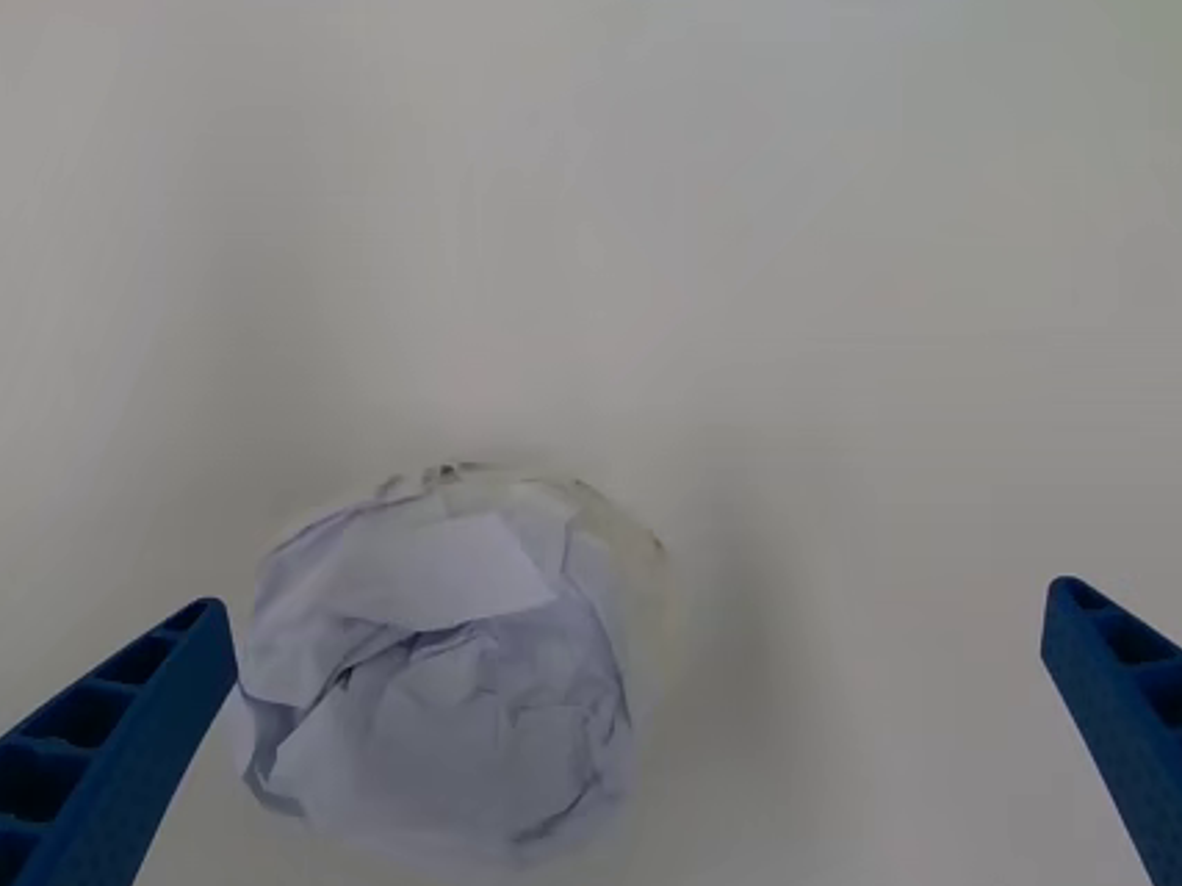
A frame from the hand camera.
Q: Find the true width of the trash. [m] Tell me briefly.
A: About 0.064 m across.
Q: Of the white worktop and the trash, which lies nearer to the camera? Answer in a sentence.
A: The trash sits closer.
